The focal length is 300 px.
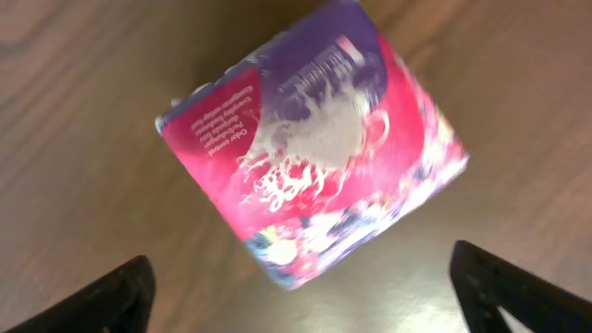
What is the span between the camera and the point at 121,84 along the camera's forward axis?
0.238 m

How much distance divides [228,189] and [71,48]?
0.216 m

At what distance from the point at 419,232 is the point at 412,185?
9.2 centimetres

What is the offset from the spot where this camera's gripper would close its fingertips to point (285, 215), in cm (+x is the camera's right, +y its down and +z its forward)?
(-0.3, -1.2, 3.9)

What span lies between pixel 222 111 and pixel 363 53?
0.065 metres

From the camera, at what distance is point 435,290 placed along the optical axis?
0.706ft

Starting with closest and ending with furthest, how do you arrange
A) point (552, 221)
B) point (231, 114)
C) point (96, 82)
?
point (231, 114) < point (552, 221) < point (96, 82)

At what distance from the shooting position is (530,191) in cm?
20.5

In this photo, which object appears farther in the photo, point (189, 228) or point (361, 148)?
point (189, 228)

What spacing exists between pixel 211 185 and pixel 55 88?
0.687 feet

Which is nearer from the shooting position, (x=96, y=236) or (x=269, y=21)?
(x=269, y=21)

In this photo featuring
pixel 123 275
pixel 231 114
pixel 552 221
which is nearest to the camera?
pixel 123 275

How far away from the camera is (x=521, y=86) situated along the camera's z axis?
203 mm

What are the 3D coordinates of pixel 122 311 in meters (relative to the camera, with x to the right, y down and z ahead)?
(-0.043, 0.037, 0.075)

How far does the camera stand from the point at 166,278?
0.241 metres

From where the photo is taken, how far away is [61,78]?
0.801ft

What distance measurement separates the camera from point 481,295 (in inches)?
2.97

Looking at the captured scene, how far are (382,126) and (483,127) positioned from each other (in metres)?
0.121

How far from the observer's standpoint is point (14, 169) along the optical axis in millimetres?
253

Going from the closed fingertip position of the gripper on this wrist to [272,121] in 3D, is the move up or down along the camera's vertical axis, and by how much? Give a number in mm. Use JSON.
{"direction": "up", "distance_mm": 53}

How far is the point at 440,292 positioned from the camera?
8.46 inches

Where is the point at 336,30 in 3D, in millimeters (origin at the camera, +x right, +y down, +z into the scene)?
(18, -57, 127)

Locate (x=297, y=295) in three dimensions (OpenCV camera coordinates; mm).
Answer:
(3, 99, 228)

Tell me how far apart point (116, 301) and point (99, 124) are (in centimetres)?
21.6

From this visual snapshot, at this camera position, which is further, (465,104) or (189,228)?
(189,228)

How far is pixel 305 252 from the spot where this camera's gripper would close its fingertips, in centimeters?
4.6

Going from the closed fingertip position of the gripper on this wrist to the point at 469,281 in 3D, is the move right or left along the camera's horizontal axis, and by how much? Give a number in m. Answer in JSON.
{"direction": "right", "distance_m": 0.048}
